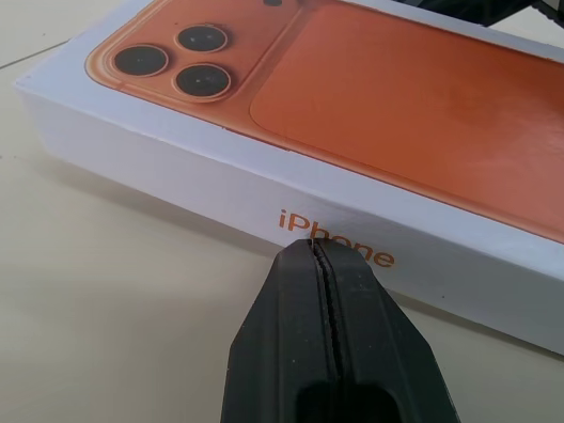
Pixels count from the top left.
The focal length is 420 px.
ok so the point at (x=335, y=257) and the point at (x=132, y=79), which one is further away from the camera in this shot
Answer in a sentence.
Of the point at (x=335, y=257) and the point at (x=132, y=79), the more remote from the camera is the point at (x=132, y=79).
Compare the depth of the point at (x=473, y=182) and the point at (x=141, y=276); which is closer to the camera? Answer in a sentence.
Of the point at (x=473, y=182) and the point at (x=141, y=276), the lower depth value goes to the point at (x=473, y=182).
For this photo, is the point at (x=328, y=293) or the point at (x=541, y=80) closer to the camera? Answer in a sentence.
The nearer to the camera, of the point at (x=328, y=293) and the point at (x=541, y=80), is the point at (x=328, y=293).
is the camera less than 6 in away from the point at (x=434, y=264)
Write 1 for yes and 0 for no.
1
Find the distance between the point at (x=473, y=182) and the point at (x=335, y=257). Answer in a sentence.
The point at (x=473, y=182) and the point at (x=335, y=257) sit about 1.5 in from each other.
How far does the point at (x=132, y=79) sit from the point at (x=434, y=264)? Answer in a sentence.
The distance from the point at (x=434, y=264) to the point at (x=132, y=79) is 3.4 in.
